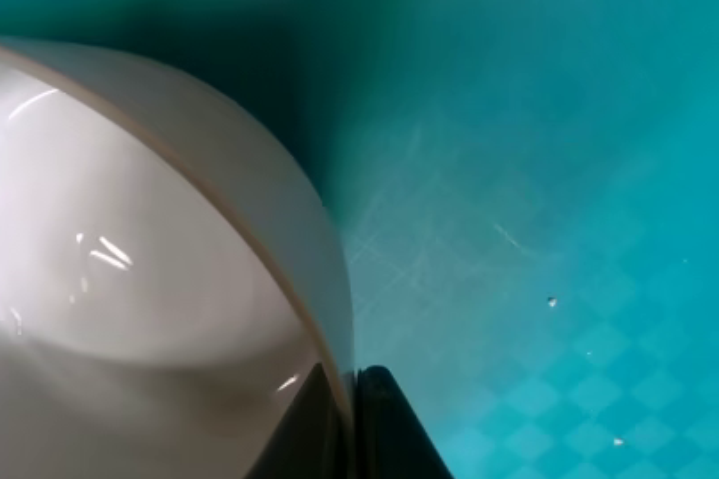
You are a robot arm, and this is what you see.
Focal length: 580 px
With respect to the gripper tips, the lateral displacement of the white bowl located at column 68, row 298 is 0.070 m to the left.
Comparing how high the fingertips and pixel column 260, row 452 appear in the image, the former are higher.
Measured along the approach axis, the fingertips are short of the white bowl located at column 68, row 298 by 0.045 m.
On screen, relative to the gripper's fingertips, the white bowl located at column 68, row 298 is higher.
